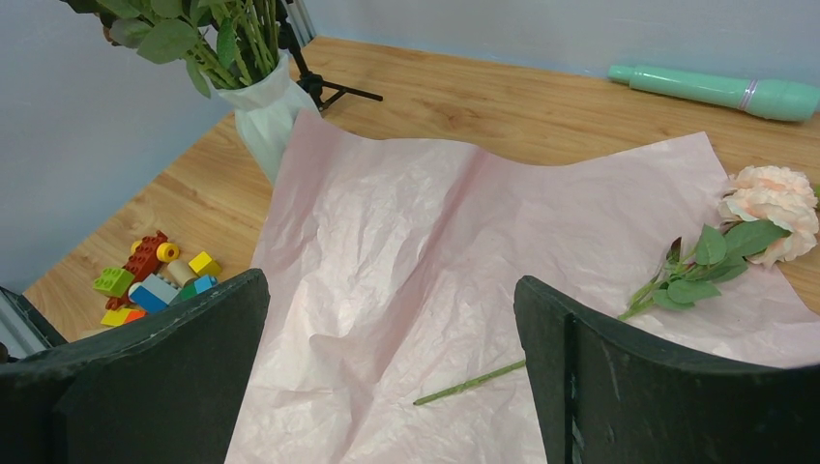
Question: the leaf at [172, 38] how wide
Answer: 25 mm

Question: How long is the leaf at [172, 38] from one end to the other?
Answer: 35 mm

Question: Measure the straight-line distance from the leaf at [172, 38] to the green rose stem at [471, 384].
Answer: 369 mm

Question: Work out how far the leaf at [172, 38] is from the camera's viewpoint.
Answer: 274 mm

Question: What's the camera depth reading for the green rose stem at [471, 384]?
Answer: 391 mm

